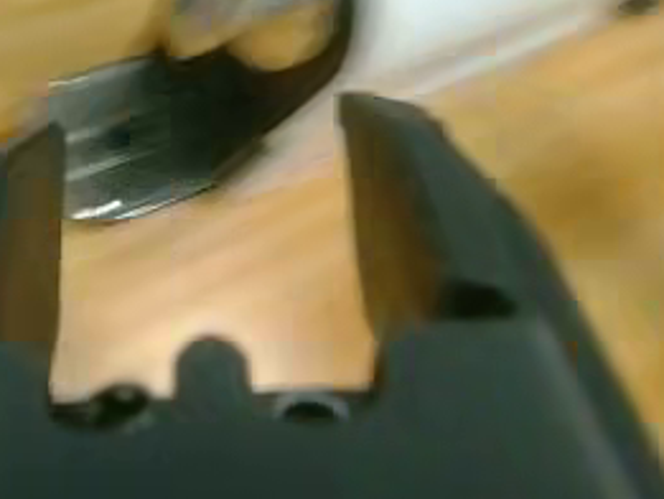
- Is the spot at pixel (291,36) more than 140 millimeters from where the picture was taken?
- Yep
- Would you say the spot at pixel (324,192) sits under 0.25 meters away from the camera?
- Nope
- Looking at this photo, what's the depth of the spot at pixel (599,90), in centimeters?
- Estimated at 63.4 centimeters.
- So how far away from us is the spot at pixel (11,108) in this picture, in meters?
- That's 0.381 meters.
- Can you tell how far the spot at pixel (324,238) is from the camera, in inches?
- 18.3 inches, roughly.
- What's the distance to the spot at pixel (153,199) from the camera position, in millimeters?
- Somewhere near 387 millimeters.
